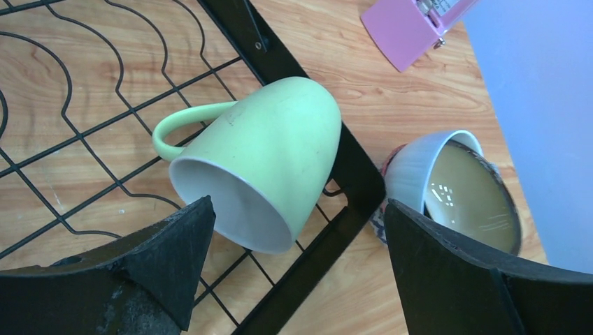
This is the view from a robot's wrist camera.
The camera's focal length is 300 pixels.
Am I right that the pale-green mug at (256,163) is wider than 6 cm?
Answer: Yep
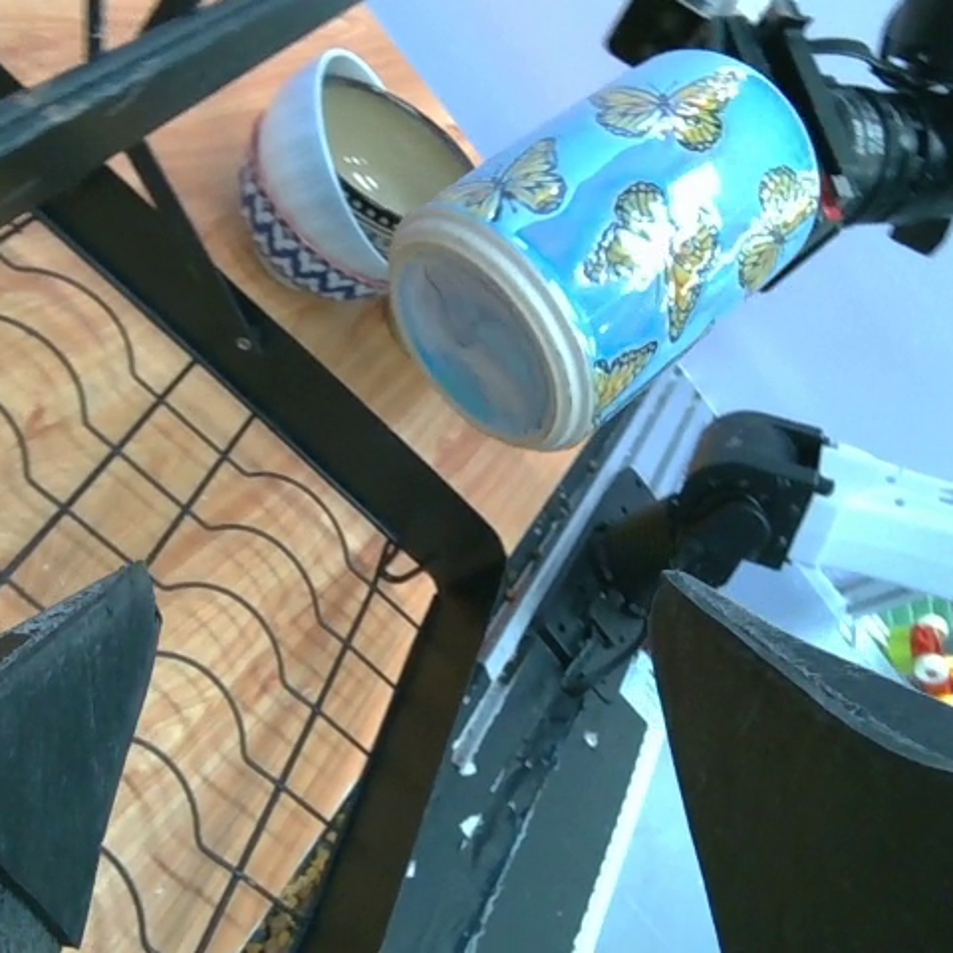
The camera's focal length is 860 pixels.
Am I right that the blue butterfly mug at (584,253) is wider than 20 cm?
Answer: Nope
